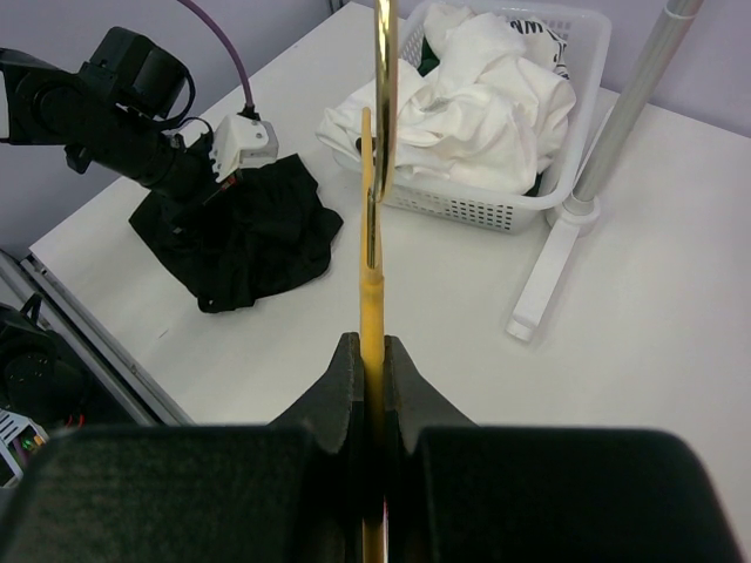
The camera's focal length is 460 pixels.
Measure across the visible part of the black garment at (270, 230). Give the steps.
True size ≈ 23.5 cm
Edge pixels: (160, 260), (334, 213)
Size in the image = √((334 - 160)² + (260 - 213)²) = 180 px
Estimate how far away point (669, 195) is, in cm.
56.2
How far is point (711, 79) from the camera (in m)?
0.58
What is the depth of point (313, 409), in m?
0.09
